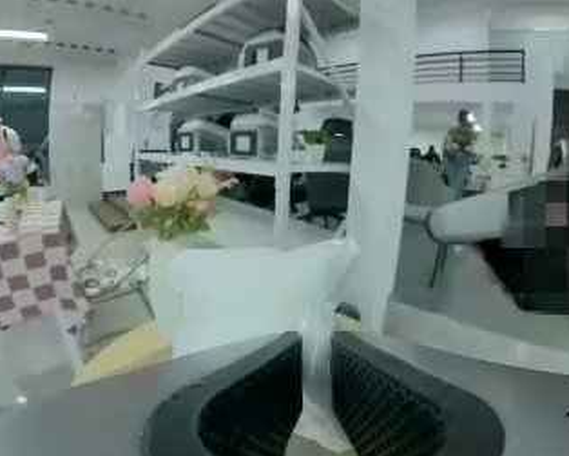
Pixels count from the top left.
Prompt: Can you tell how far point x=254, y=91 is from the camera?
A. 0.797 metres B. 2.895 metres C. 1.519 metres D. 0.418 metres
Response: C.

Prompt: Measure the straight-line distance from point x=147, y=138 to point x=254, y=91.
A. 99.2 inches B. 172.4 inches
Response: B.

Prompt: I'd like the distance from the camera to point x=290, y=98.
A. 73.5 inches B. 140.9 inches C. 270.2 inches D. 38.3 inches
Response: D.

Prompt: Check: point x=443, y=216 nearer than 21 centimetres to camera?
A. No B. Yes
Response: B.

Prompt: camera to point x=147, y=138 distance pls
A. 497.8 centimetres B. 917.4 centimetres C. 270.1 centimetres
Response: A.

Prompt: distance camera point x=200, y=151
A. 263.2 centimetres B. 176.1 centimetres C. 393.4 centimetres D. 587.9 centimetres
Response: B.

